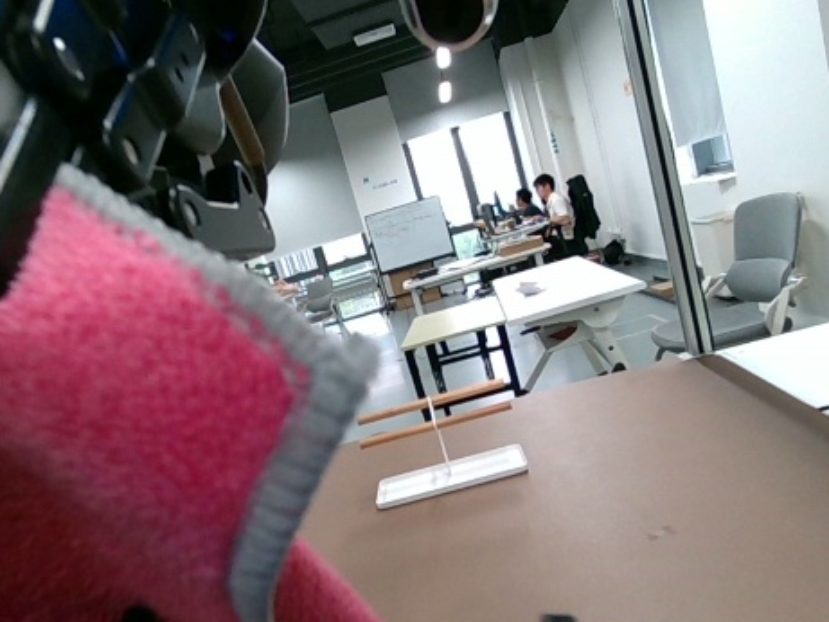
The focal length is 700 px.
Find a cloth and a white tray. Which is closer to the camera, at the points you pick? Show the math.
Cloth: pixel (105, 443), depth ~ 10.6 cm
White tray: pixel (497, 464), depth ~ 105.0 cm
Compare the depths: 10.6 < 105.0
Closer to the camera: cloth
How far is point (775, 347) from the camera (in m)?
1.275
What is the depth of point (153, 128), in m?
0.162
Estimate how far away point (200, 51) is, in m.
0.184
